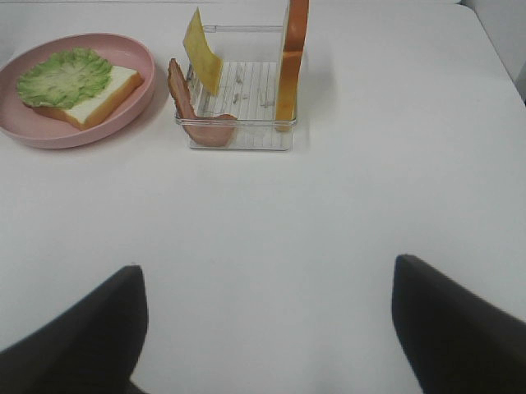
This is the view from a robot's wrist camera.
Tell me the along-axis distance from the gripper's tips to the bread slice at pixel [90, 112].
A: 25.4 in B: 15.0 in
B
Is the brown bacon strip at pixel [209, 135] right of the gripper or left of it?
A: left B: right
A
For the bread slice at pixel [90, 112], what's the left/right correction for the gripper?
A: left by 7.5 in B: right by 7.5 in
A
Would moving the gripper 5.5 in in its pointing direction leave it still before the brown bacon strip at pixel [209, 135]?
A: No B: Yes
B
